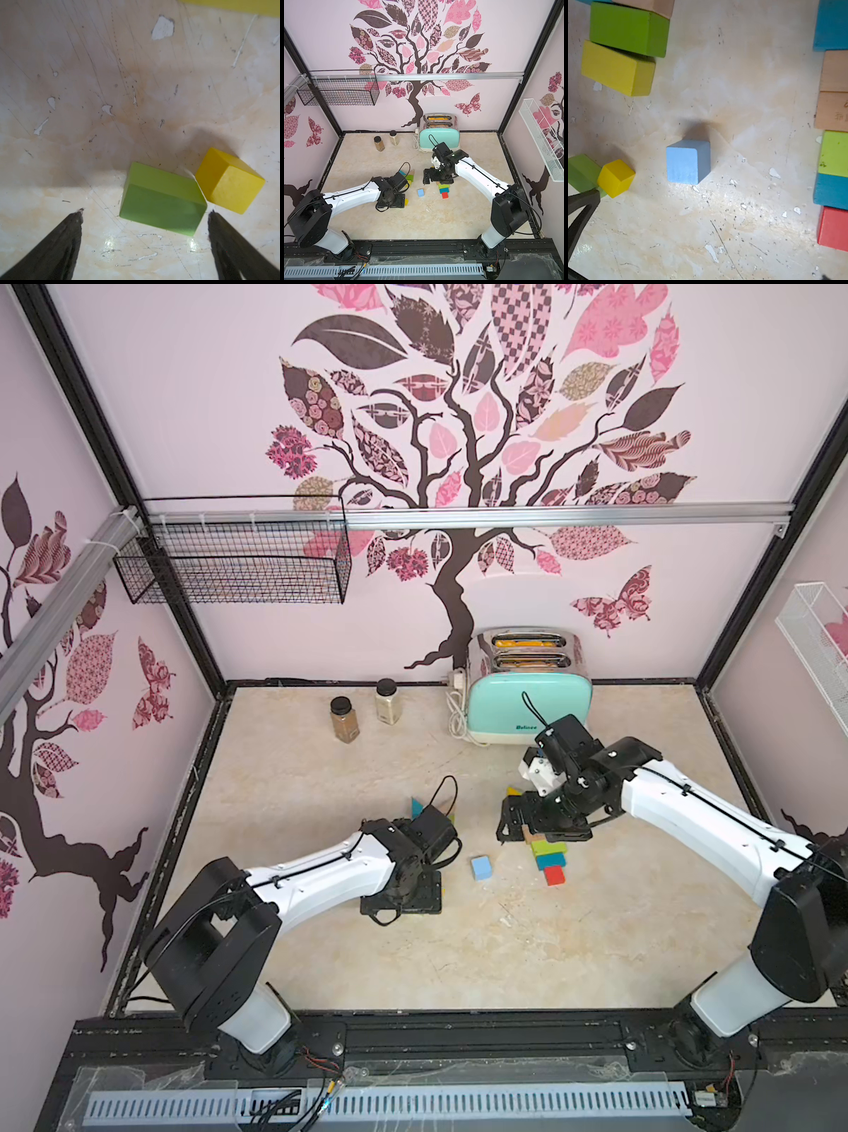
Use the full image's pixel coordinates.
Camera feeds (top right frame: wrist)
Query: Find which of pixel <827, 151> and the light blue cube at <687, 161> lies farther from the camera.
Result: the light blue cube at <687, 161>
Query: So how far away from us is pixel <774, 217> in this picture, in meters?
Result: roughly 0.213 m
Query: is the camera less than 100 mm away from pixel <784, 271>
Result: nope
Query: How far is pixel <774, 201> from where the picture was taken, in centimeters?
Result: roughly 21.1 cm
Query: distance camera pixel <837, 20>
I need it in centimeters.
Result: roughly 16.2 cm
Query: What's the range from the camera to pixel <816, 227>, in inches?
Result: roughly 7.9 in
